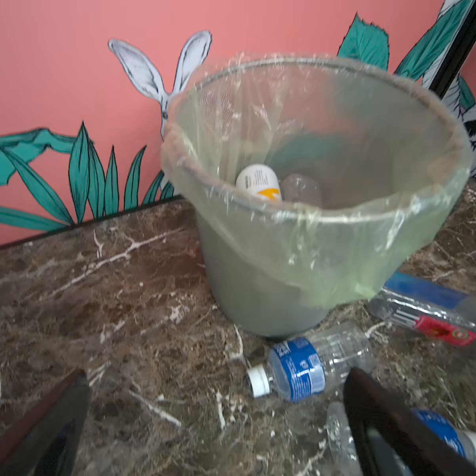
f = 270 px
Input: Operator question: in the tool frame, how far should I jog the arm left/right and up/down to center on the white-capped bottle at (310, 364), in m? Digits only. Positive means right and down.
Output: 0.120, 0.195
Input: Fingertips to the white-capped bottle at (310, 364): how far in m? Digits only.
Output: 0.279
